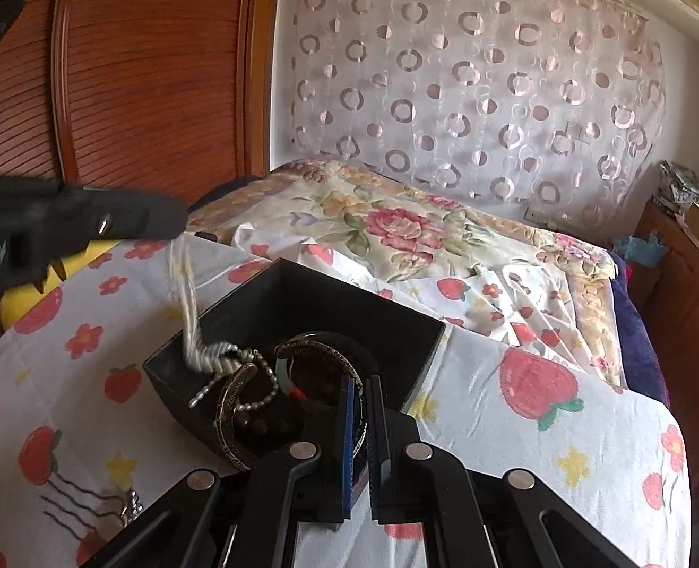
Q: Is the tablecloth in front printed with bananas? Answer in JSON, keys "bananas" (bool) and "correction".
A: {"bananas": false, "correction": "the cloth is printed with strawberries and flowers"}
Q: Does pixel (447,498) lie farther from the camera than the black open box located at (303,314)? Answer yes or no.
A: No
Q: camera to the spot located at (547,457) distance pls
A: ~17.1 cm
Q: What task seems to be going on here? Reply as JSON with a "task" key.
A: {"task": "moving jewelry into or out of an open container"}
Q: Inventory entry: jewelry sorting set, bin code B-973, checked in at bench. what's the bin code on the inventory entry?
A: Bin code B-973
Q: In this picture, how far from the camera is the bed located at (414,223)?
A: ~104.1 cm
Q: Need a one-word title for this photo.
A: Jewelry
